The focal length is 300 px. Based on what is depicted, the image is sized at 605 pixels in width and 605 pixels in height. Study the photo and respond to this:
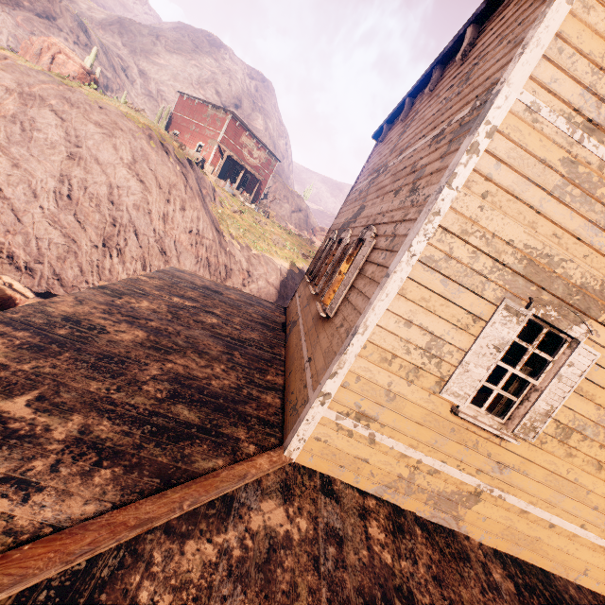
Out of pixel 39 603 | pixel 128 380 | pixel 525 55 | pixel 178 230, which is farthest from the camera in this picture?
pixel 178 230

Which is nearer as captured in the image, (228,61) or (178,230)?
(178,230)

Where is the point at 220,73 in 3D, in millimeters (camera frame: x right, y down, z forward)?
(-16911, -47411, 62562)

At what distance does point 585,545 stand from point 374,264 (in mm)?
5095

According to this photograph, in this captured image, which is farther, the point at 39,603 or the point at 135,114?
the point at 135,114

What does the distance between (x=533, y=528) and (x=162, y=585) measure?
4.90 metres

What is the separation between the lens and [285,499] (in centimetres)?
331

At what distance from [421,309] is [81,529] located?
3.62m

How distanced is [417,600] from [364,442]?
1503mm

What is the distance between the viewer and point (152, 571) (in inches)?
88.1

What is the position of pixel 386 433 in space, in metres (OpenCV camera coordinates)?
(1.06, 1.66, 3.83)

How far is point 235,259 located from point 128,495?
17.9 meters

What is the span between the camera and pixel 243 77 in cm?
6788

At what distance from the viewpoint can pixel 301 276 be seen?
80.4 ft

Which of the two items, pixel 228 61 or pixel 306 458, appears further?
pixel 228 61

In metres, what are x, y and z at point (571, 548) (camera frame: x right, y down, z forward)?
(3.89, 3.56, 4.38)

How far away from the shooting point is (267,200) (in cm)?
5453

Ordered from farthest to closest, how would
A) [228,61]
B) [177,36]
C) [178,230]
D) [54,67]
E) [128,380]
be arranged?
1. [228,61]
2. [177,36]
3. [54,67]
4. [178,230]
5. [128,380]

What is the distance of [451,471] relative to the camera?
3986 millimetres

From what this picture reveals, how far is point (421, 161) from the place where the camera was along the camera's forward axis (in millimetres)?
4523

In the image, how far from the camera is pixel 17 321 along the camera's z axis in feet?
14.1

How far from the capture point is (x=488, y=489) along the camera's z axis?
160 inches

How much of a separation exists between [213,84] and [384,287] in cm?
7410
